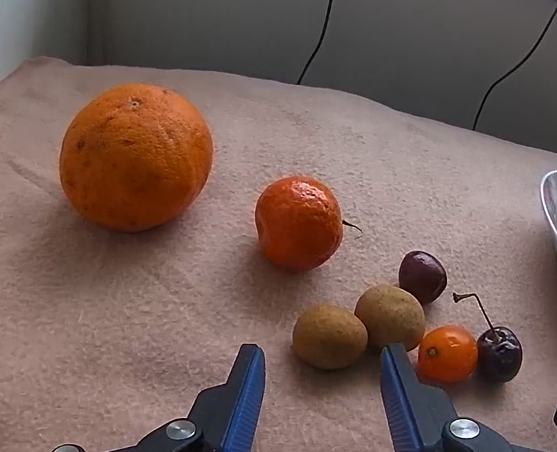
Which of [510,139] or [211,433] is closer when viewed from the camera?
[211,433]

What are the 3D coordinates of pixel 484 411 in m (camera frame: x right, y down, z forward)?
(0.085, 0.077, 0.135)

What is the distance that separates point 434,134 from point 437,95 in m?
0.185

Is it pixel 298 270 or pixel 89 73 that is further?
pixel 89 73

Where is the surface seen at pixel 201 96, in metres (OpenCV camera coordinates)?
(-0.056, -0.093, 0.270)

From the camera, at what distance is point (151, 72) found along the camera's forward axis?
0.946 feet

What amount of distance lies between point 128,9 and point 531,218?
0.451 metres

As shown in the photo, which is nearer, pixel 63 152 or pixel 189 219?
pixel 63 152

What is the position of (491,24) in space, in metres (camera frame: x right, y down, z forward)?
(0.245, -0.248, 0.378)

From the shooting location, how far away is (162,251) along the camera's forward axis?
0.553 feet

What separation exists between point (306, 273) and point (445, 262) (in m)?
0.078

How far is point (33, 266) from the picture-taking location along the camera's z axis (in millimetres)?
149

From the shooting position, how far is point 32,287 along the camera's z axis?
14.1cm

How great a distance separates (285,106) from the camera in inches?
10.95

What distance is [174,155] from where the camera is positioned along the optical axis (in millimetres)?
155

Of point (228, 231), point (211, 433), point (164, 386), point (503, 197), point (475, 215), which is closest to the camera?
point (211, 433)

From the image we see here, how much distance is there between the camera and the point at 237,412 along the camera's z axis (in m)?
0.085

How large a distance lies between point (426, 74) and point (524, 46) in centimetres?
14.4

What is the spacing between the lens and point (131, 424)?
4.46 inches

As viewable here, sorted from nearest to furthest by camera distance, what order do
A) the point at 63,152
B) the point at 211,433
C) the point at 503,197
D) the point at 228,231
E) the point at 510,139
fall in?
the point at 211,433
the point at 63,152
the point at 228,231
the point at 503,197
the point at 510,139

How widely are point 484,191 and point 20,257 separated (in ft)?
0.942

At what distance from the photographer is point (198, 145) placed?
0.167 m

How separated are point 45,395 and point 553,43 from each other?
0.599m
